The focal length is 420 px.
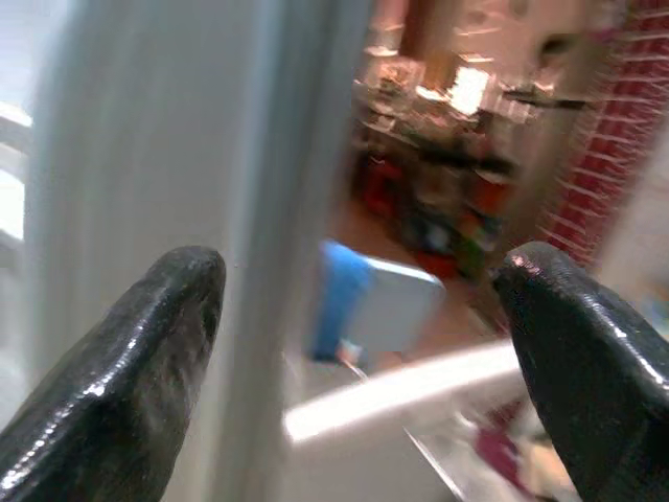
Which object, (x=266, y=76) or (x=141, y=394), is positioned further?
(x=266, y=76)

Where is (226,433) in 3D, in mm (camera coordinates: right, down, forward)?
(-52, 91, 206)

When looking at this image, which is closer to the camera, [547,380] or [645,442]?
[645,442]

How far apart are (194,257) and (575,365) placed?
0.243ft

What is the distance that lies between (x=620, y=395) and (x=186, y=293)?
0.234 ft

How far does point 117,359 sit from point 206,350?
0.098 feet

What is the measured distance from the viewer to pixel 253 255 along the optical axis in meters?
0.174

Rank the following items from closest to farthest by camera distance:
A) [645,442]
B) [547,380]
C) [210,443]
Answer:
[645,442], [547,380], [210,443]

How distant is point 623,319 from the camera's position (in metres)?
0.067

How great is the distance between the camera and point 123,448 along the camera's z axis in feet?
0.198

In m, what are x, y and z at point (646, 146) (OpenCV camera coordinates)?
(0.730, -0.232, 0.983)

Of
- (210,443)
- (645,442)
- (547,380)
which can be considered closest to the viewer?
(645,442)

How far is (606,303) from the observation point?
70mm

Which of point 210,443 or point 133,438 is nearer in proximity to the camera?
point 133,438

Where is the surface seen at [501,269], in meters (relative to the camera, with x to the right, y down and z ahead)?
(0.039, 0.005, 0.097)

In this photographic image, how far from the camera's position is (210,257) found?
9.1cm

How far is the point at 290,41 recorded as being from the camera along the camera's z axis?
145 millimetres

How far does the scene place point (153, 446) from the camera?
6.7 centimetres

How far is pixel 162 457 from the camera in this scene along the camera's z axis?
0.232 feet

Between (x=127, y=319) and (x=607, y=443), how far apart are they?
0.078 metres

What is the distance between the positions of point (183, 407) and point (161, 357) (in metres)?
0.017

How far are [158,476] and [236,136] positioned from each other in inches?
4.75

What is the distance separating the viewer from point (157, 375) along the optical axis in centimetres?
6.6
